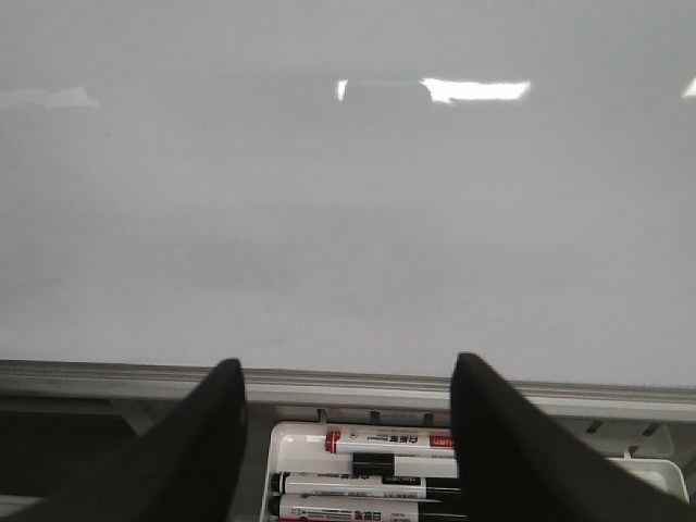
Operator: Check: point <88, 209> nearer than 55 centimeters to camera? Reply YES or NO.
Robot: YES
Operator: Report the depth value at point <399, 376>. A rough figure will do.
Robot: Maybe 29 centimeters.
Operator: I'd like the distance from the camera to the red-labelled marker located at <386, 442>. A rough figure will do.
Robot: Depth: 41 centimeters.
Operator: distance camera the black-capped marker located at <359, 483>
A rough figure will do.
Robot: 39 centimeters or so.
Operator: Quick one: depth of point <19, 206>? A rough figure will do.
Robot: The depth is 27 centimeters.
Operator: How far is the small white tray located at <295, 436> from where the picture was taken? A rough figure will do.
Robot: The depth is 42 centimeters.
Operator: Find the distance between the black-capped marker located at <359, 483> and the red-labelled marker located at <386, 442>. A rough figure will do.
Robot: Roughly 4 centimeters in a straight line.
